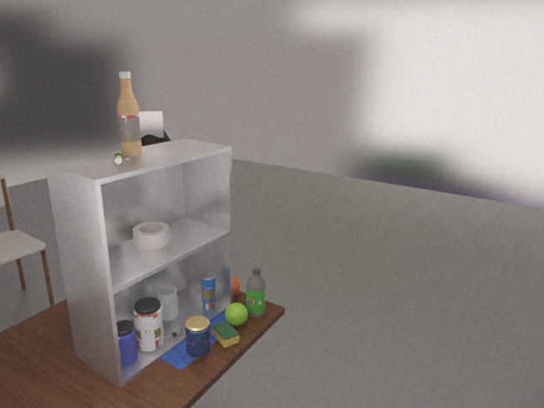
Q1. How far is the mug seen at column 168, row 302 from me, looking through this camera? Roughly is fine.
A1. 4 feet

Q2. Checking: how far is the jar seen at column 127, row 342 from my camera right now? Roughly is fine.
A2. 4 feet

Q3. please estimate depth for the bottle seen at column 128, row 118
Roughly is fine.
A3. 4 feet

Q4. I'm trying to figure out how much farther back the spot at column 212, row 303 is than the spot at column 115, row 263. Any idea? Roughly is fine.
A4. 1 foot

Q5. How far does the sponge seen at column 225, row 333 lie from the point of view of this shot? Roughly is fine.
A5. 4 feet

